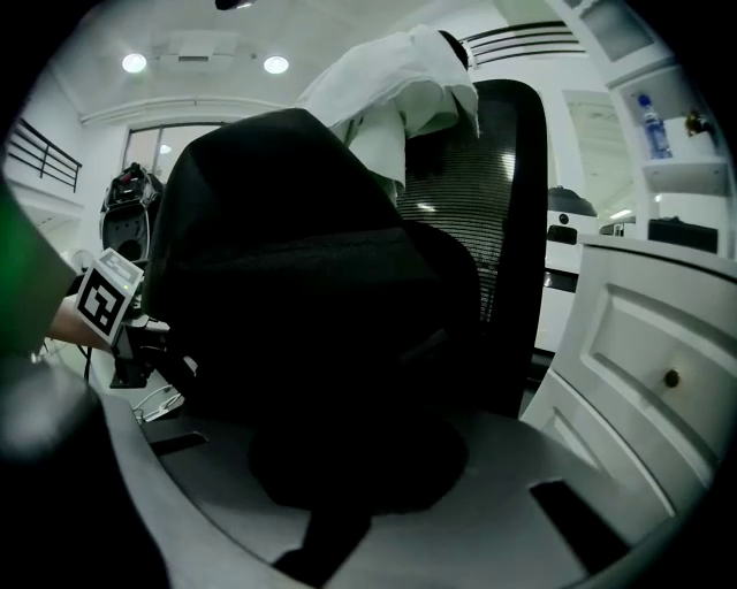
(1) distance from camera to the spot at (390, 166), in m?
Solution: 0.136
